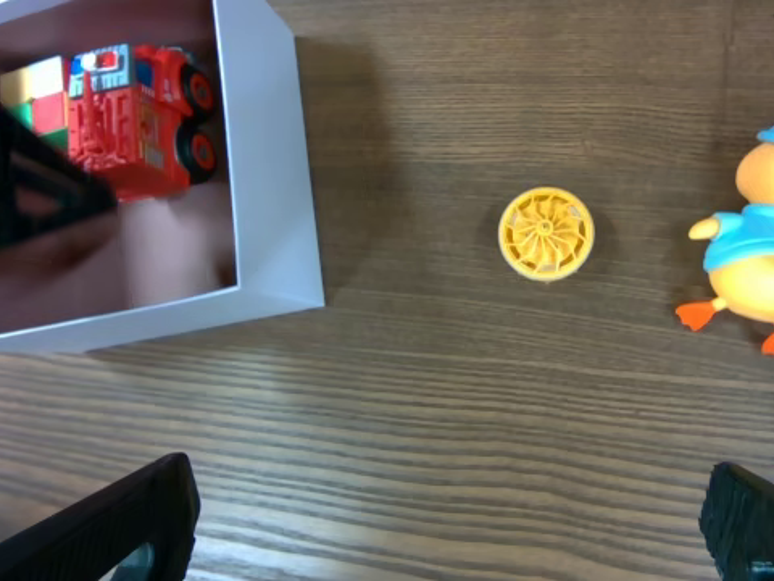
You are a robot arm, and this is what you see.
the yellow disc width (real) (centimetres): 5
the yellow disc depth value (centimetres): 28
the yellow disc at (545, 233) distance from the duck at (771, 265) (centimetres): 11
